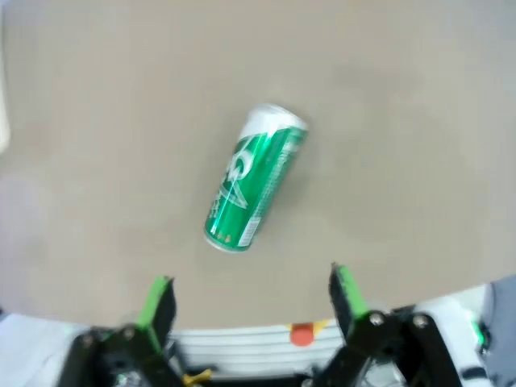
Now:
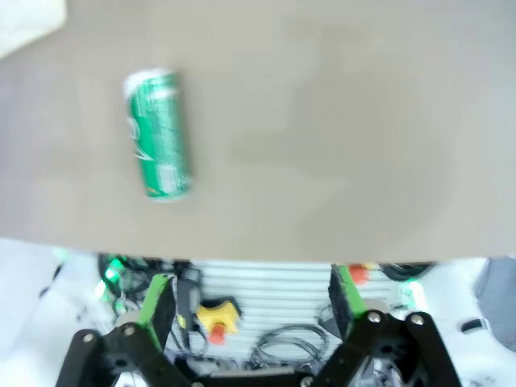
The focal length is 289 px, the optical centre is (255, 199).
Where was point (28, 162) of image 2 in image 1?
[13, 249]
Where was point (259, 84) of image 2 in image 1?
[126, 168]
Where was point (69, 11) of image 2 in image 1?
[10, 132]
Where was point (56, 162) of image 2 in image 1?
[28, 249]
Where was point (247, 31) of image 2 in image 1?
[106, 126]
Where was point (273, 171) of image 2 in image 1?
[161, 242]
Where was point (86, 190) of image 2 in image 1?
[50, 270]
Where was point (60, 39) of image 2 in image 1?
[10, 154]
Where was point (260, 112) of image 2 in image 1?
[134, 192]
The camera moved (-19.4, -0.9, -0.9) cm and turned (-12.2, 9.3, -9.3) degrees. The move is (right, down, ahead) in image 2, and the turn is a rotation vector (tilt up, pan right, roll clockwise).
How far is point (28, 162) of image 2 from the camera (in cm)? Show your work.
Same point in image 1: (13, 249)
Lens distortion: too large to triangulate
Estimated depth ≈ 35.8 cm
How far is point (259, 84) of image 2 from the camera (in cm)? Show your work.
Same point in image 1: (126, 168)
Lens distortion: too large to triangulate
Estimated depth ≈ 28.5 cm
